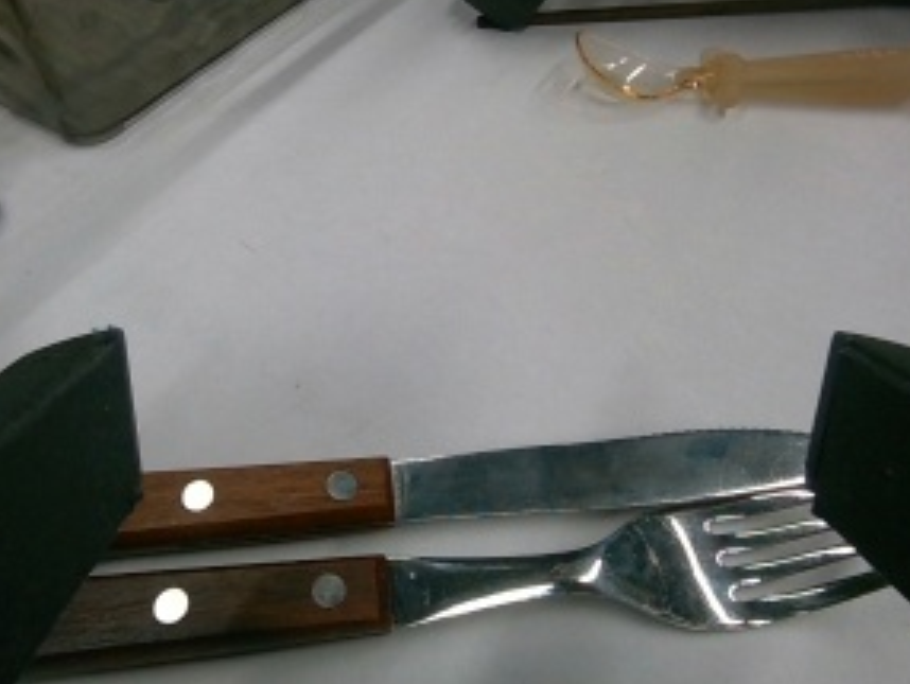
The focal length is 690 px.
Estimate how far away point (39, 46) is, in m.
0.184
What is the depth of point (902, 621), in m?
0.130
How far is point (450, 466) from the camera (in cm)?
14.1
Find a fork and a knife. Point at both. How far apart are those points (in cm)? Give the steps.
Fork: pixel (727, 567), depth ≈ 13.2 cm
Knife: pixel (259, 504), depth ≈ 13.0 cm
Gap in the image plane ≈ 9.0 cm
Depth gap = 13.2 - 13.0 = 0.2 cm
Straight-line distance = √(gap in the image plane² + depth gap²) = √(9.0² + 0.2²) = 9.0 cm
